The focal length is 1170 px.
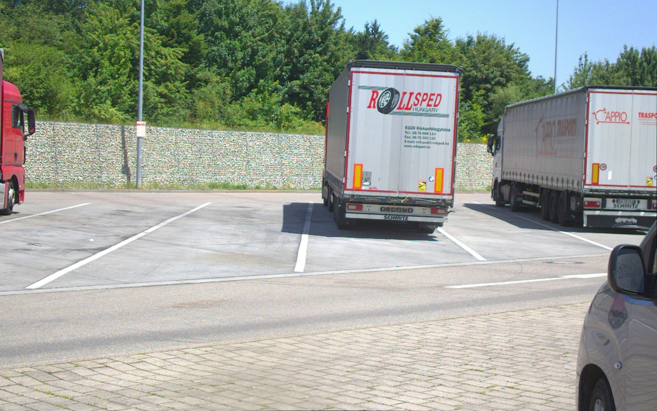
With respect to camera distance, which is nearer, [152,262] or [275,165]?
[152,262]

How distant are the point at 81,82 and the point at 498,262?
1243 inches

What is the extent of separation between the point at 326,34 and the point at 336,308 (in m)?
48.0

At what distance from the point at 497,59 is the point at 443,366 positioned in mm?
63858

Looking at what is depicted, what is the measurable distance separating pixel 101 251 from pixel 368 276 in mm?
5286

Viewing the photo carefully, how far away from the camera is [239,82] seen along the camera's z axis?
56.5 metres

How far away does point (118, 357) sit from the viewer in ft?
31.0

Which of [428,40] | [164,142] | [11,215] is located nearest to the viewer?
[11,215]

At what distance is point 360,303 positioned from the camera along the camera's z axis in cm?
1413

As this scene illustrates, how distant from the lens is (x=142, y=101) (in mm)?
51457

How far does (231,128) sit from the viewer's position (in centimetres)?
5297

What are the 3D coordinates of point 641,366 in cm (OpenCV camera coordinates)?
(134, 69, 497)

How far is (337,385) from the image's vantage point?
794 centimetres

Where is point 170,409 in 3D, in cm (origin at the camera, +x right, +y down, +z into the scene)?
(-93, 123, 701)

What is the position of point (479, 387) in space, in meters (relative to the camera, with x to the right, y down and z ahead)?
(1.06, 1.28, 8.12)

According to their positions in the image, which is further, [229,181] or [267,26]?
[267,26]

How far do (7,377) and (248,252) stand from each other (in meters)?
14.5

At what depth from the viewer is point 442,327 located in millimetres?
10822

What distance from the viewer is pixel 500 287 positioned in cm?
1664

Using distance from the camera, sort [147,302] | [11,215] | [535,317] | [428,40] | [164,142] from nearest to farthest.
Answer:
[535,317] < [147,302] < [11,215] < [164,142] < [428,40]

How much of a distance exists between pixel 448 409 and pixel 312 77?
52817 millimetres

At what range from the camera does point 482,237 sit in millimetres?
28573

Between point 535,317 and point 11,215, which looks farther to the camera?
point 11,215
